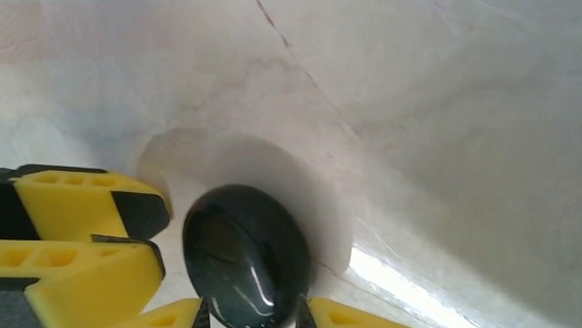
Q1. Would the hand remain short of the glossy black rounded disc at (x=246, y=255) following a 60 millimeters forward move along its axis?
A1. no

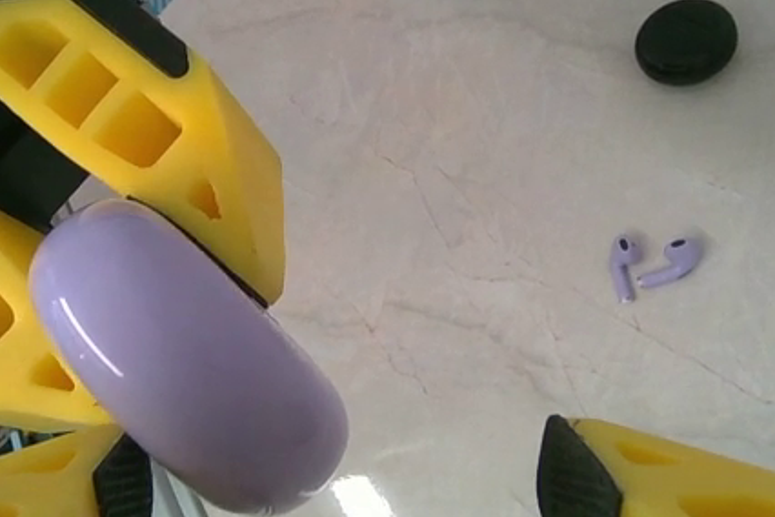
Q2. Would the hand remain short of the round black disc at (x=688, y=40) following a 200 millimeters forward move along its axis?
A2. yes

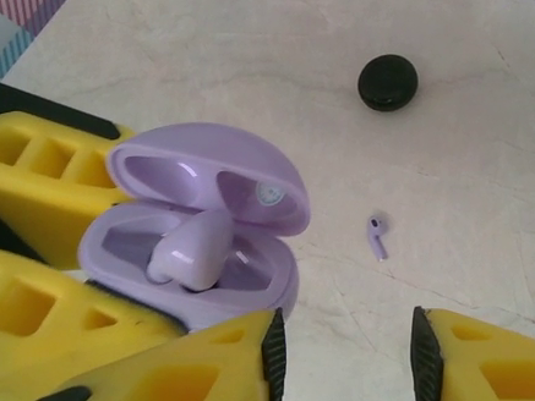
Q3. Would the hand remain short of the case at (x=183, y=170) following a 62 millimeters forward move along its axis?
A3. no

